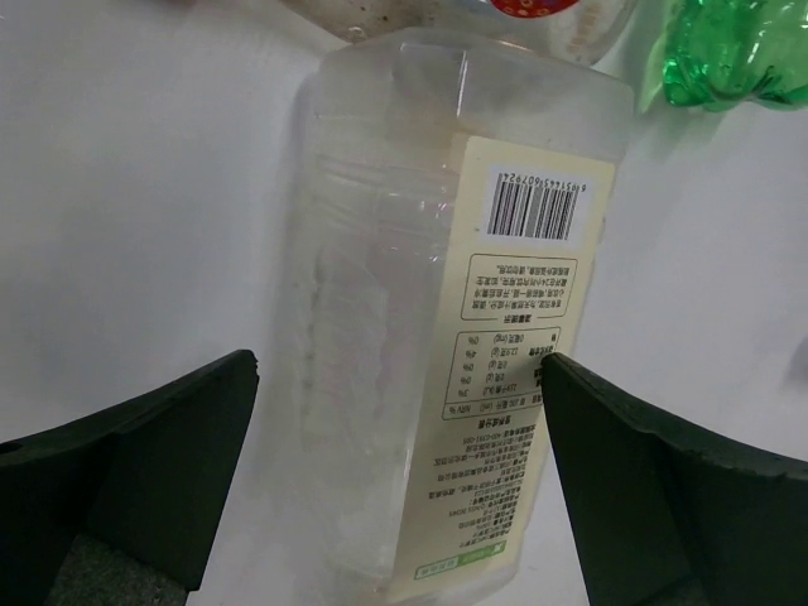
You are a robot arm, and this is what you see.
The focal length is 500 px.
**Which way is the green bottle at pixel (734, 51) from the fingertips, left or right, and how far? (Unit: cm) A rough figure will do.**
Right by 12 cm.

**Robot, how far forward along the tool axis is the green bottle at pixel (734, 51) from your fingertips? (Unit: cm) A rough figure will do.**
10 cm.

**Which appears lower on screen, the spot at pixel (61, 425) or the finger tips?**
The spot at pixel (61, 425).

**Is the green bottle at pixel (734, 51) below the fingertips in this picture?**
No.

